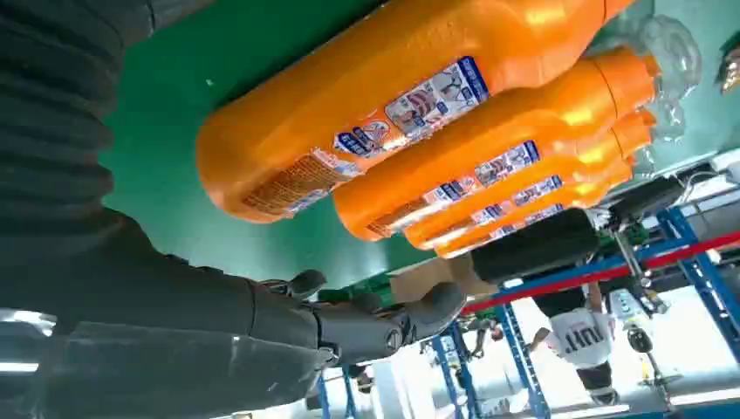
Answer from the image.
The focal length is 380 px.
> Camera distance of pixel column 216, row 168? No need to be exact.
About 25 cm from the camera.
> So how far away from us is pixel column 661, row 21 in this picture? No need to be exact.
That's 29 cm.
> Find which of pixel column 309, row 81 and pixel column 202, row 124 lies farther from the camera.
Pixel column 202, row 124 is further away.
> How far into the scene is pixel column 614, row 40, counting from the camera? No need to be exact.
30 cm from the camera.
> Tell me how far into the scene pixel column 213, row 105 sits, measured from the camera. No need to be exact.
26 cm or so.
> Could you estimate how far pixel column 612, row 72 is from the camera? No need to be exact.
The depth is 29 cm.
